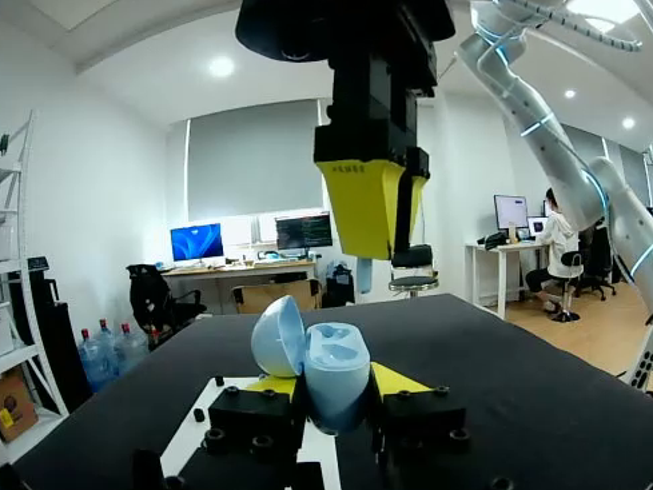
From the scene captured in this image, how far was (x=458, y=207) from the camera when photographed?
2.63 meters

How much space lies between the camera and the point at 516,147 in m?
2.69

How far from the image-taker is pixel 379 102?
0.279ft

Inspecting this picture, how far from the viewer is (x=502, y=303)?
82.69 inches

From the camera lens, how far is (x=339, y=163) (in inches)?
3.43

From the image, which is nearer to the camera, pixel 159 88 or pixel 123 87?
pixel 123 87

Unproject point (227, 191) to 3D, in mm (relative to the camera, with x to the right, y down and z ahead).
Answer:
(-1058, -579, 2856)

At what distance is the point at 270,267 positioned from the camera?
7.328 feet

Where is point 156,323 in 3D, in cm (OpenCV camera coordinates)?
(-130.8, 58.5, 181.6)

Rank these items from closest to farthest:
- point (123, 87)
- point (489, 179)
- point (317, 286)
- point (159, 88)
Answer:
point (317, 286), point (123, 87), point (159, 88), point (489, 179)

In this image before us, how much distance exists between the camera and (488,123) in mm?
2645

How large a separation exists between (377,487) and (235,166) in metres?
3.08

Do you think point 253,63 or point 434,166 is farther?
point 434,166

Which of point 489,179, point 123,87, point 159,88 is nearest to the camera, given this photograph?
point 123,87

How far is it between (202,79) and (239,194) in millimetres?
1280

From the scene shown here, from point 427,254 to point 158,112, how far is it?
3070 millimetres

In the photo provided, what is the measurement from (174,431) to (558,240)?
264.6cm

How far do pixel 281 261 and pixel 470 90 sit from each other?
2.76m

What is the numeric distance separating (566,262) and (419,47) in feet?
8.46

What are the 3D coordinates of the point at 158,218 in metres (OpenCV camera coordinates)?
(-1.843, -0.312, 2.684)

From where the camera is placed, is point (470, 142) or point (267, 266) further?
point (470, 142)

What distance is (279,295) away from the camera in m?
1.48

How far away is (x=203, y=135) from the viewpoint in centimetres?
286.1
